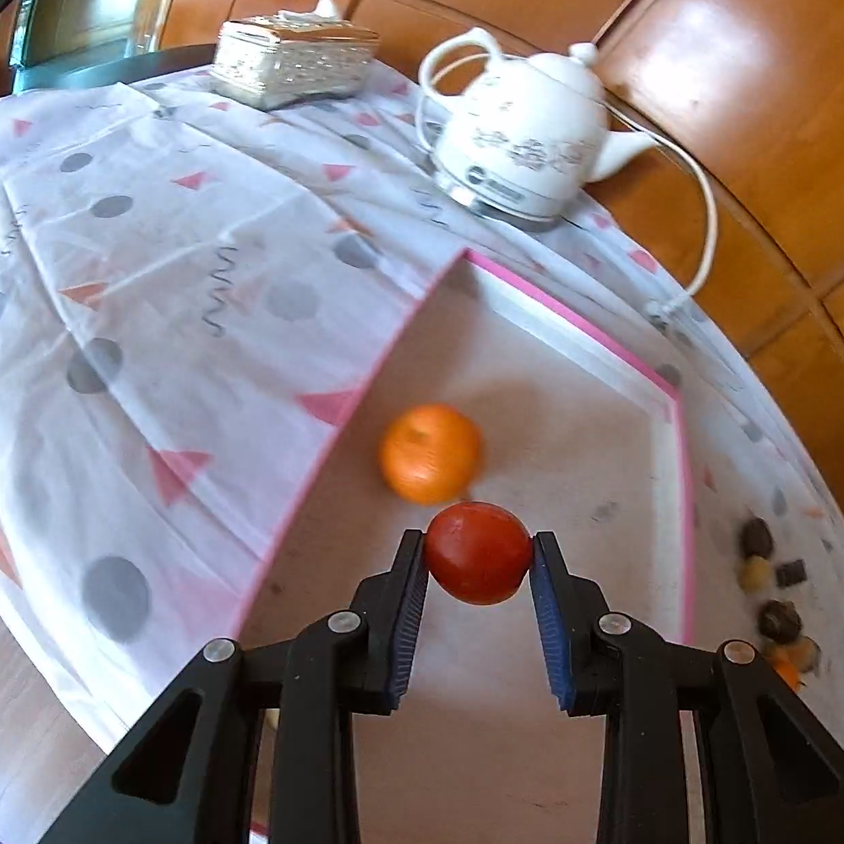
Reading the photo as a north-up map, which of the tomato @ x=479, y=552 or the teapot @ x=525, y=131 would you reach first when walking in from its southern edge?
the tomato
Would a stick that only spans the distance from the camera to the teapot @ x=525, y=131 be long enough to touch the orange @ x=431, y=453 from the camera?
yes
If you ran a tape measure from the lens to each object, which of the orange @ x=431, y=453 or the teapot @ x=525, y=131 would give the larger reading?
the teapot
